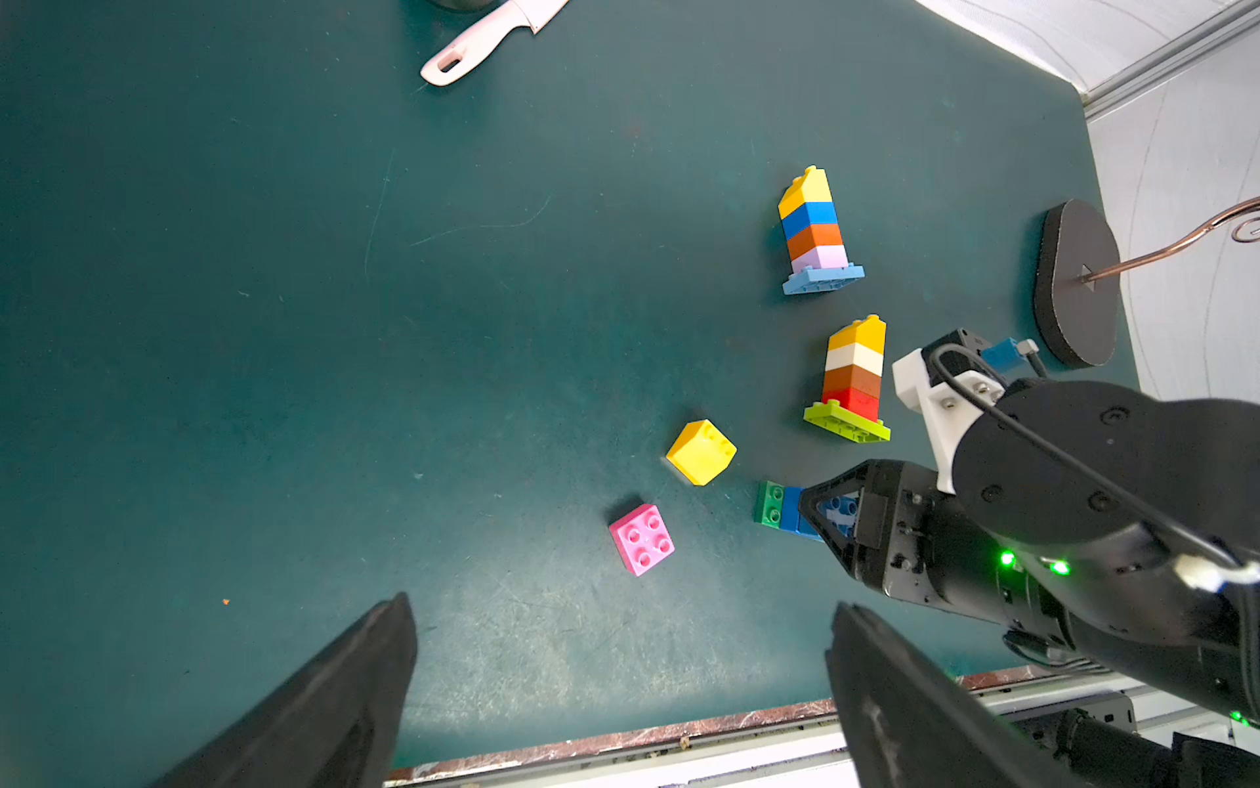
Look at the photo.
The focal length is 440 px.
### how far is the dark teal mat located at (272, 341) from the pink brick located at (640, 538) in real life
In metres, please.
0.245 m

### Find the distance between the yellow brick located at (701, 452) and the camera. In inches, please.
12.0 in

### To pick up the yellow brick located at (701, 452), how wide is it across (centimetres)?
3.8 cm

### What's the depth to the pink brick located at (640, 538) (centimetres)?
28.5 cm

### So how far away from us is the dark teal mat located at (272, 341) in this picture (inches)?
10.0 in

